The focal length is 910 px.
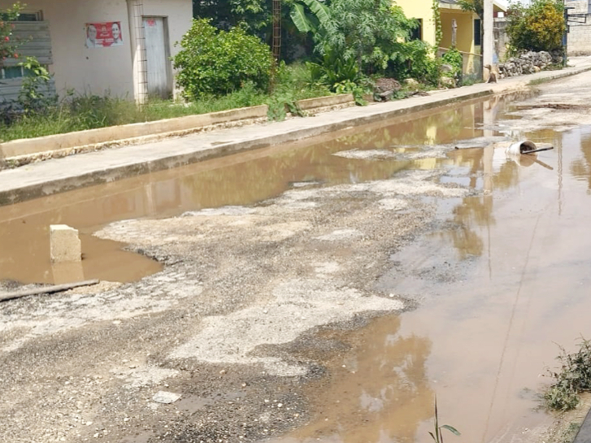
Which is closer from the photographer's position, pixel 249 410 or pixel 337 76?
pixel 249 410

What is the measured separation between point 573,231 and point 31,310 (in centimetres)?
524

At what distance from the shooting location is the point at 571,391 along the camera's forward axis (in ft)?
16.2

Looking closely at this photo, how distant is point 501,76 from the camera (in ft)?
104

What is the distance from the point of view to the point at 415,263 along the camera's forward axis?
7999mm

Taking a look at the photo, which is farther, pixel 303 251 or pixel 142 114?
pixel 142 114

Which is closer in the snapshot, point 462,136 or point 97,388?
point 97,388

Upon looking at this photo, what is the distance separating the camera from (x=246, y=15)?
2531 centimetres

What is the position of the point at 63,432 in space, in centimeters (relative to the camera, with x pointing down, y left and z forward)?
(109, 119, 480)

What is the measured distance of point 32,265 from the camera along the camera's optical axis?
340 inches

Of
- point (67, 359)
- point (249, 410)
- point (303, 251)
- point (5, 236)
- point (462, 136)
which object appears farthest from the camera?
point (462, 136)

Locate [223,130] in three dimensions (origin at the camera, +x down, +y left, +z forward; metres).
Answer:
(-1.80, 1.41, 18.16)

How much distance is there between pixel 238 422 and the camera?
4.84 m

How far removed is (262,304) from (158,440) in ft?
7.71

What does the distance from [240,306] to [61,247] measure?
2.41 metres

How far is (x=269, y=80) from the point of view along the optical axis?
21.3m

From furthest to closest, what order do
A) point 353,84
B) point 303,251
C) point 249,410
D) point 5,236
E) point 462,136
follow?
1. point 353,84
2. point 462,136
3. point 5,236
4. point 303,251
5. point 249,410

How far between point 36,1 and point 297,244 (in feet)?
38.4

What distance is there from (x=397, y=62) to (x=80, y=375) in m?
21.5

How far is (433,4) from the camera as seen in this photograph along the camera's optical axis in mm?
30756

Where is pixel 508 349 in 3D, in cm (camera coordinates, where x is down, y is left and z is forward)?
(84, -138, 584)

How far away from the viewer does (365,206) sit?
1060cm

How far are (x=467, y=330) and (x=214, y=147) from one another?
1006 cm
